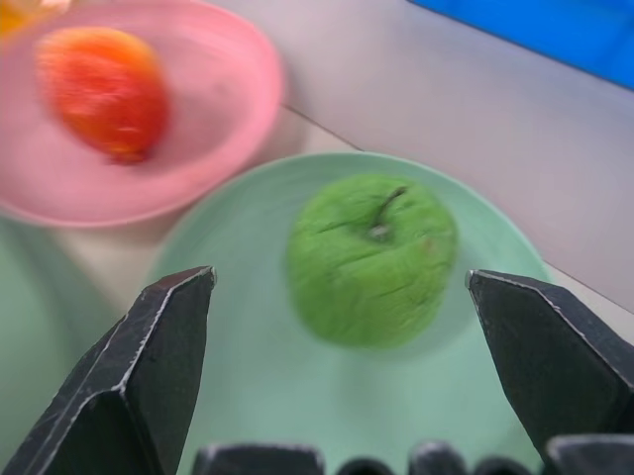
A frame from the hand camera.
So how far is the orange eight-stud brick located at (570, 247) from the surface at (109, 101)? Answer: Orange eight-stud brick not found
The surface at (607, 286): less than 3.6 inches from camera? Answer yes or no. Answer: No
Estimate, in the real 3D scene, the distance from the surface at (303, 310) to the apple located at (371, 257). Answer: 1.5 inches
